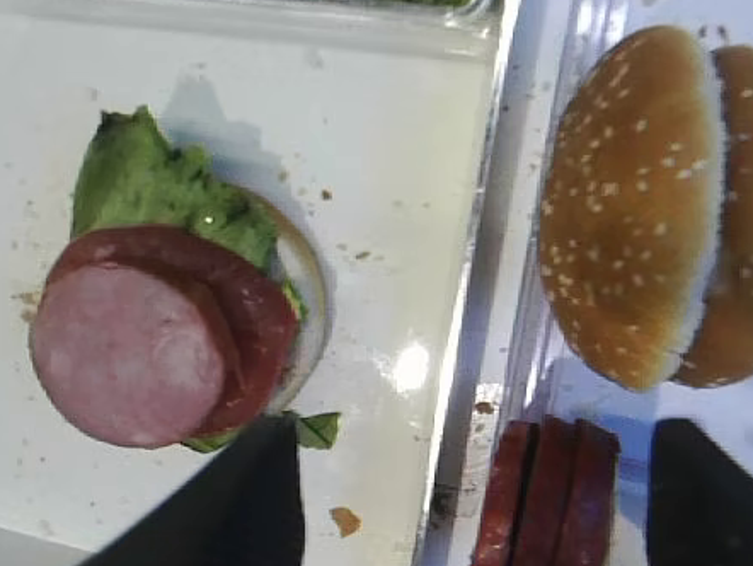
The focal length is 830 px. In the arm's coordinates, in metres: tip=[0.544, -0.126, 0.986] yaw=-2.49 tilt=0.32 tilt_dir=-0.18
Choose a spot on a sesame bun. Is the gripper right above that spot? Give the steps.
Sesame bun: pixel (632, 188)
Where the gripper would land: (559, 320)
Offset right in the image ≈ 0.019 m
Offset up in the image ≈ 0.037 m
Image right, in the arm's axes = (cos(yaw), sin(yaw)) = (cos(-2.49), sin(-2.49)) = (-0.795, -0.606)
Image up, in the arm's axes = (-sin(yaw), cos(yaw)) = (0.606, -0.795)
Move = offset right × image right + offset up × image up = 0.019 × (-0.795, -0.606) + 0.037 × (0.606, -0.795) = (0.007, -0.041) m
Goal = tip + move = (0.544, -0.126) + (0.007, -0.041) = (0.551, -0.167) m
Distance to move = √(0.007² + (-0.041)²) = 0.042 m
Lined up (within 0.02 m)? 0.042 ≥ 0.02, so no
